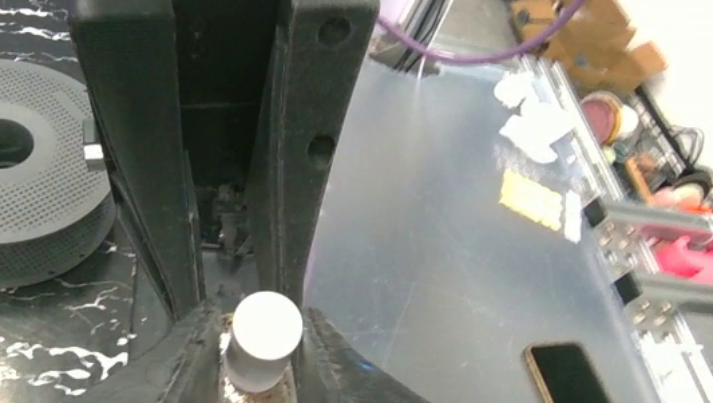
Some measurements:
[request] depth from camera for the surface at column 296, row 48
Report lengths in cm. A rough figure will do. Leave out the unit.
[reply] 14
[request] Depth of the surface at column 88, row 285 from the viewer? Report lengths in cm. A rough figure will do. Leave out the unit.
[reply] 46
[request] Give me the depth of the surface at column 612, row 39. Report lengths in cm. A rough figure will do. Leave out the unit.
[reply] 266
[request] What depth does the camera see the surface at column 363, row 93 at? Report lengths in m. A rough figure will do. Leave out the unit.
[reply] 0.76
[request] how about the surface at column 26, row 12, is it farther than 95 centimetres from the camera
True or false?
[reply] false
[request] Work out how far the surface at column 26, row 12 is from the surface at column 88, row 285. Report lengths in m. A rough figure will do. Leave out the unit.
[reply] 0.37
